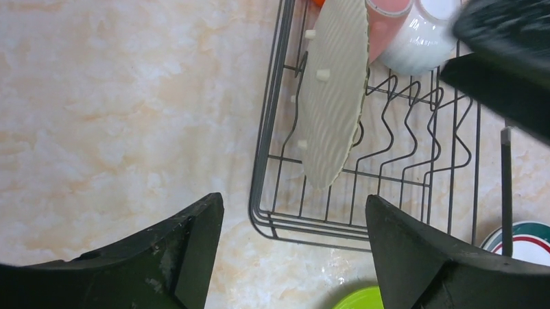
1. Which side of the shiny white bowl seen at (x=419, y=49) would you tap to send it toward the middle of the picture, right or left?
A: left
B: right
B
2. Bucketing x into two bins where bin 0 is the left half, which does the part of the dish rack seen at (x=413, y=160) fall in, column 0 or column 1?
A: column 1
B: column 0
A
